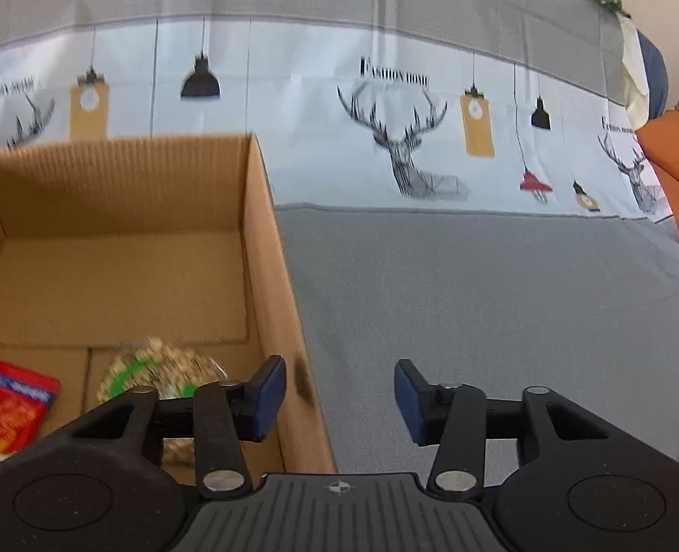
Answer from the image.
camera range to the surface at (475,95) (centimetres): 61
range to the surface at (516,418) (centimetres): 8
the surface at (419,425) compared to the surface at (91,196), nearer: surface at (419,425)
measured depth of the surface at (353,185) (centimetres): 54
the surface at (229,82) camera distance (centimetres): 50
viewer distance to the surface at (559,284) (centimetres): 45
